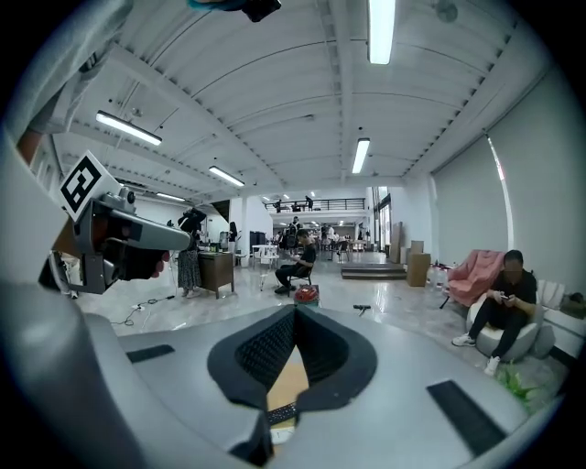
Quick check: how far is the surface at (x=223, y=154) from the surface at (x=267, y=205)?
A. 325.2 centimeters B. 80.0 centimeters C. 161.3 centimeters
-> A.
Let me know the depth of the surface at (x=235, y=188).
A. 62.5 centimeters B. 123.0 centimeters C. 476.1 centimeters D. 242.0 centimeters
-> C.
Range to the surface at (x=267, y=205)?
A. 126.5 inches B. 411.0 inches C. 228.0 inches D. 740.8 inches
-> C.
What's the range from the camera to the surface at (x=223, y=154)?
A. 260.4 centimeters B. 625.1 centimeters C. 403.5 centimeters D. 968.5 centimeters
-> A.
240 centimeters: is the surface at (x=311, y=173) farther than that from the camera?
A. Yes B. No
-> A.
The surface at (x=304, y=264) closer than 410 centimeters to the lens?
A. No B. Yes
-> B.
